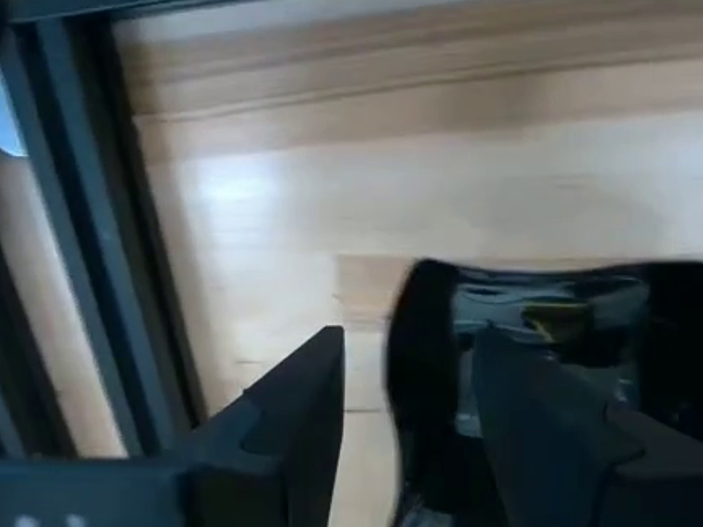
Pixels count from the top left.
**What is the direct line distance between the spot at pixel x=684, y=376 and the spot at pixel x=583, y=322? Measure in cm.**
Around 2.8 centimeters.

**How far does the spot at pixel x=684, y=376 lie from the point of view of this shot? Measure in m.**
Around 0.130 meters.

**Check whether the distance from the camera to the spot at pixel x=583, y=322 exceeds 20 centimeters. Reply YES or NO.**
NO.

